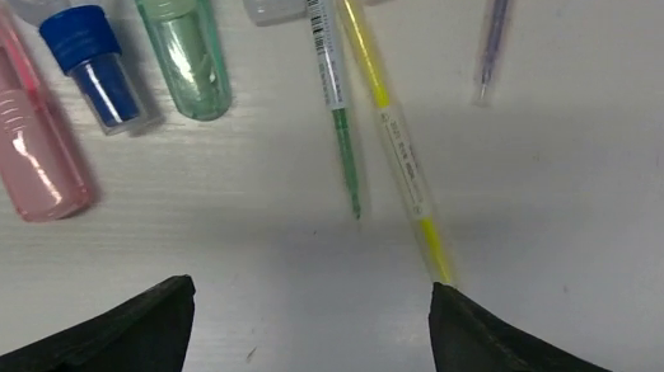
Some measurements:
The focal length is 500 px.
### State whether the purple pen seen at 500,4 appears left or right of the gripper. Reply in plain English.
To bring the tool in line with the purple pen seen at 500,4, nudge it right.

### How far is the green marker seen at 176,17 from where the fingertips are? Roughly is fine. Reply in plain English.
The gap between the jaw tips and the green marker seen at 176,17 is about 11 cm.

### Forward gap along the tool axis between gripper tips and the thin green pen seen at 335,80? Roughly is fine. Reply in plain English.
Looking down the gripper's axis, the fingertips are behind the thin green pen seen at 335,80 by 9 cm.

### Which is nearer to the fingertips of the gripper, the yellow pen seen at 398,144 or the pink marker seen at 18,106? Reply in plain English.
Given the yellow pen seen at 398,144 and the pink marker seen at 18,106, the closer one to the gripper is the yellow pen.

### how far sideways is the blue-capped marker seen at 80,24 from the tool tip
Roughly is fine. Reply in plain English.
Relative to the jaws, the side-to-side position of the blue-capped marker seen at 80,24 is 8 cm to the left.

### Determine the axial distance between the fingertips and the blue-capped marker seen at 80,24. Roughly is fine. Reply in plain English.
The axial distance from the jaws to the blue-capped marker seen at 80,24 is 8 cm.

